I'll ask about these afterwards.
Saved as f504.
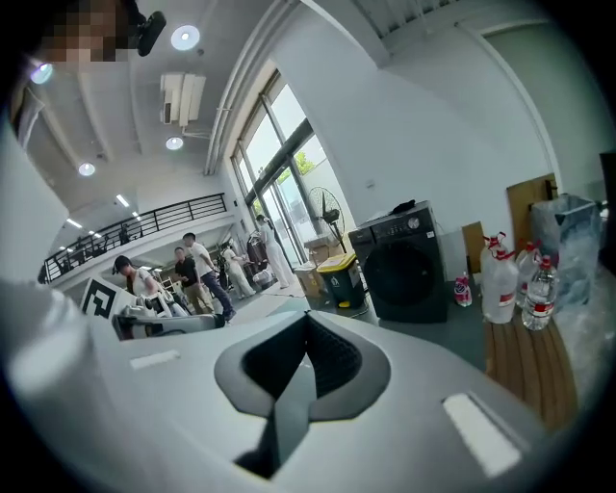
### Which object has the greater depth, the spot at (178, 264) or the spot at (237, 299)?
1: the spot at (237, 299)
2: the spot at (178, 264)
1: the spot at (237, 299)

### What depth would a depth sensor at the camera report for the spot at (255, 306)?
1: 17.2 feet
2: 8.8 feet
2: 8.8 feet

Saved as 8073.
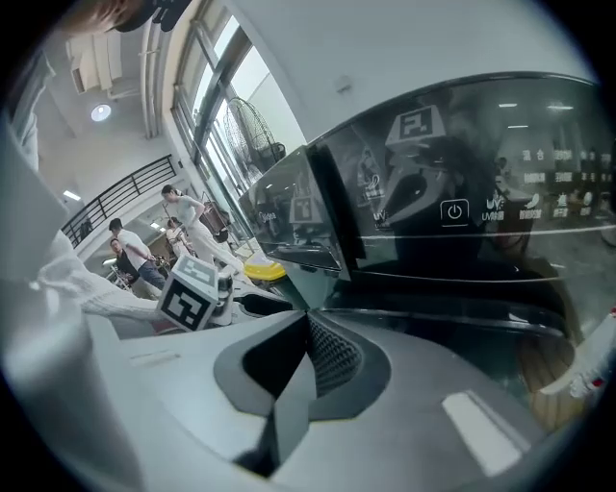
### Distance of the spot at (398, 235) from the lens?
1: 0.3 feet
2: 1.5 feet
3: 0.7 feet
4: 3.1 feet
1: 0.3 feet

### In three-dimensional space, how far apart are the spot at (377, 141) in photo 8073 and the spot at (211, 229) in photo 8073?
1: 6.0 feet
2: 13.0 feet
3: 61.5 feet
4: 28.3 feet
2: 13.0 feet

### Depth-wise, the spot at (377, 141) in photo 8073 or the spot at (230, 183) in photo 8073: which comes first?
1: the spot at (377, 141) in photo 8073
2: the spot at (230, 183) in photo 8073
1: the spot at (377, 141) in photo 8073

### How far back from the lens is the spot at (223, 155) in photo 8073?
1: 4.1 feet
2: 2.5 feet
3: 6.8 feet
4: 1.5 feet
3: 6.8 feet

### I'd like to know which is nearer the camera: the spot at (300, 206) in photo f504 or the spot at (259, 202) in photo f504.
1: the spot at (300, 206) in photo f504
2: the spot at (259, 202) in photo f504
1: the spot at (300, 206) in photo f504

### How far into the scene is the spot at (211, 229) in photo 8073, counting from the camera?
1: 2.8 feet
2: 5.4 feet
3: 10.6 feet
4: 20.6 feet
3: 10.6 feet

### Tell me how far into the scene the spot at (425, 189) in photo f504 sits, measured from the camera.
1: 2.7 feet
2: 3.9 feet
2: 3.9 feet

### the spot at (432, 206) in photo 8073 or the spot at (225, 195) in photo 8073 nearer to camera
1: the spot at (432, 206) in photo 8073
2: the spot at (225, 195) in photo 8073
1: the spot at (432, 206) in photo 8073

